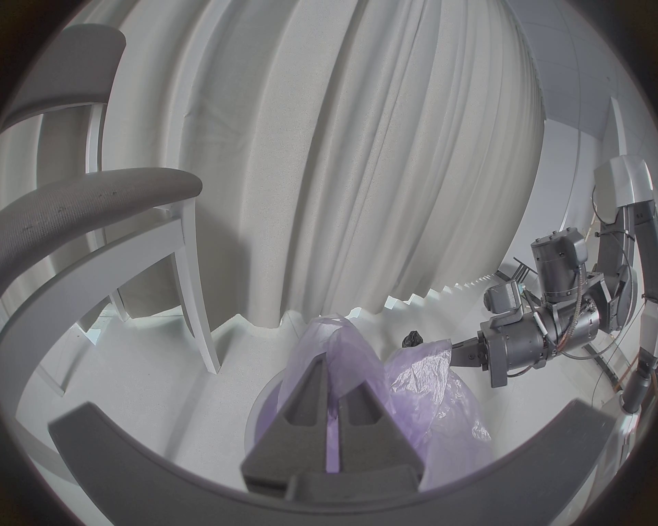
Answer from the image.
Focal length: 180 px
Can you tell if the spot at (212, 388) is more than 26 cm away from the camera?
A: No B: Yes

B

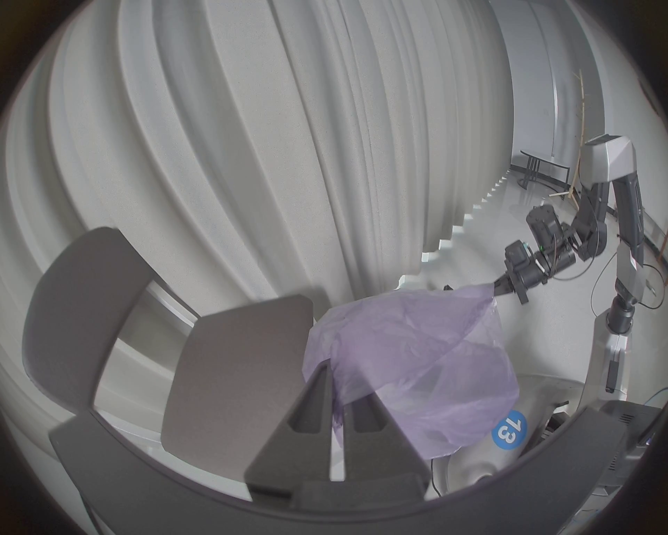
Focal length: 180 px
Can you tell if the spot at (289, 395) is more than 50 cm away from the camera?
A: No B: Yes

A

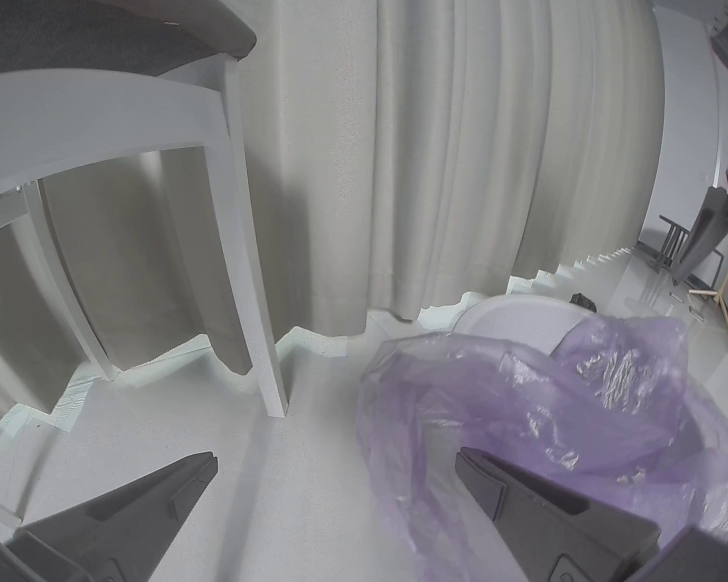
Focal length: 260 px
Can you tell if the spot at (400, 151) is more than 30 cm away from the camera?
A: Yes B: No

A

